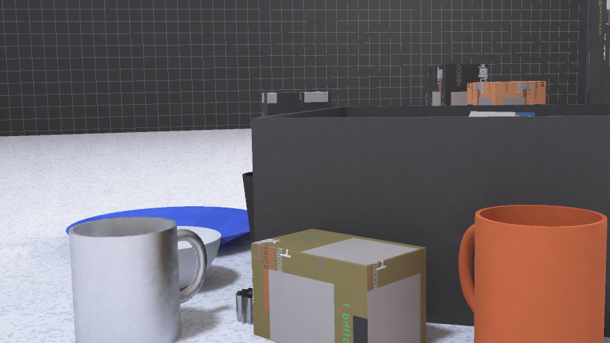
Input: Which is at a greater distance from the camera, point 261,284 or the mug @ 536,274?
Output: I'd go with point 261,284.
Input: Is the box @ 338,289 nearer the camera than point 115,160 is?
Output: yep
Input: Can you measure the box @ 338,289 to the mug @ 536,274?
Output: Roughly 135 mm.
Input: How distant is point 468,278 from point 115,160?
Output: 1591 mm
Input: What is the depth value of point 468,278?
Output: I'd say 550 mm.
